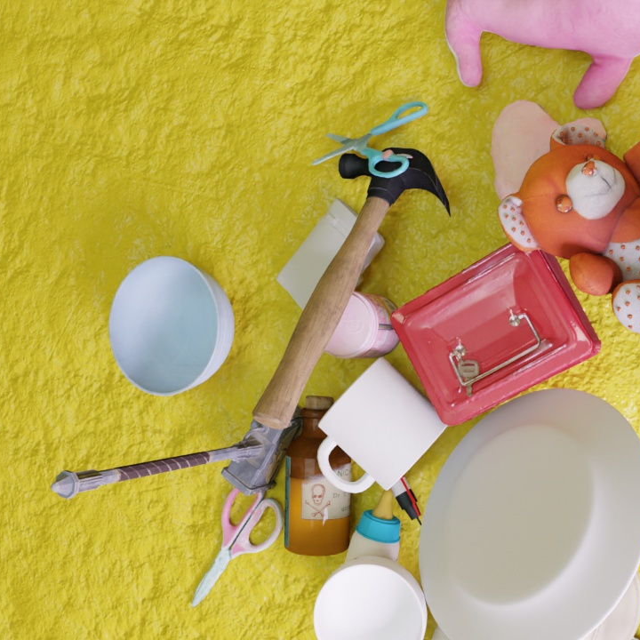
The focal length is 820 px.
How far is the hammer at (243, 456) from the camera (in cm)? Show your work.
Edge pixels: (51, 490), (302, 423)
True size across the line of sight: about 23.8 cm
Size in the image = sqrt((302 - 51)^2 + (490 - 423)^2) = 260 px
Distance from the camera = focal length * true size / size in the image = 820 * 23.8 / 260 = 75.1 cm
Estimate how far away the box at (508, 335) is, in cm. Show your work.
Edge pixels: (412, 367), (571, 287)
True size across the line of sight: about 16.3 cm
Size in the image = sqrt((571 - 412)^2 + (367 - 287)^2) = 178 px
Distance from the camera = focal length * true size / size in the image = 820 * 16.3 / 178 = 75.1 cm
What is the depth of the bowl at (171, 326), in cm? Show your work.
Edge pixels: (168, 255), (168, 396)
True size across the line of sight: about 15.7 cm
Size in the image = 396 - 255 = 141 px
Distance from the camera = focal length * true size / size in the image = 820 * 15.7 / 141 = 91.3 cm
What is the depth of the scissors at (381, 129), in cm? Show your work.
Edge pixels: (319, 157), (423, 116)
True size across the line of sight: about 11.4 cm
Size in the image = sqrt((423 - 319)^2 + (157 - 116)^2) = 112 px
Distance from the camera = focal length * true size / size in the image = 820 * 11.4 / 112 = 83.5 cm
